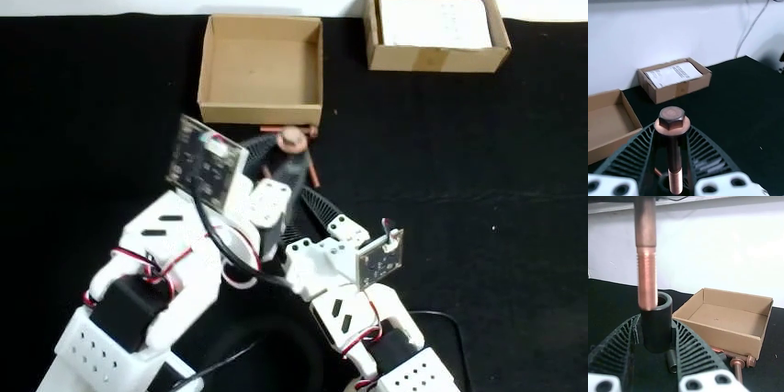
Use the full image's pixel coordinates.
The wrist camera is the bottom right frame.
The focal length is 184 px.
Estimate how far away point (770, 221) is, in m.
0.37
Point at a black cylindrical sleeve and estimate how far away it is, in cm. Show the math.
Pixel: (656, 335)
Opposite edges: (640, 322), (671, 322)
Apparent size = 671 − 640 = 31 px
Physical size ≈ 1.9 cm
Depth = focal length × physical size / apparent size = 184 × 1.9 / 31 = 11.3 cm
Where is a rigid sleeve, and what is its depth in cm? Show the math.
Pixel: (656, 324)
Opposite edges: (640, 322), (671, 322)
Apparent size = 671 − 640 = 31 px
Physical size ≈ 1.9 cm
Depth = focal length × physical size / apparent size = 184 × 1.9 / 31 = 11.3 cm
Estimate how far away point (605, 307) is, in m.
0.49
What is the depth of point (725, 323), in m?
0.38
